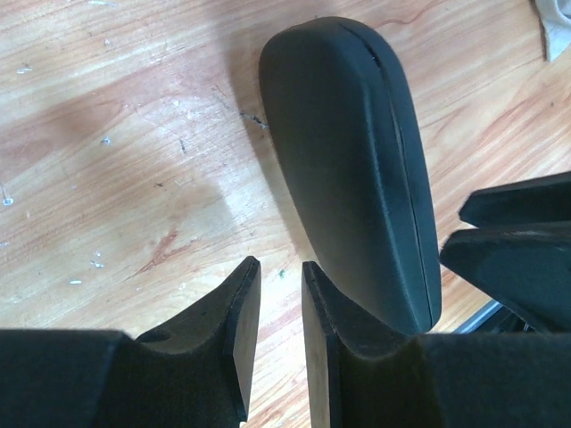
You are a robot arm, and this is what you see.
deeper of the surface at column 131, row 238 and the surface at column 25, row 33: The surface at column 131, row 238
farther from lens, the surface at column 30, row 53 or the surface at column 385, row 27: The surface at column 385, row 27
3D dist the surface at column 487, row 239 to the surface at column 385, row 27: 12.2cm
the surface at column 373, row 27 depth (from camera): 18.2cm
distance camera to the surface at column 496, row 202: 13.5cm
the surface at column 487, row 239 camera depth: 11.3cm
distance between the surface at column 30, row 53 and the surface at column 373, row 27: 14.2cm
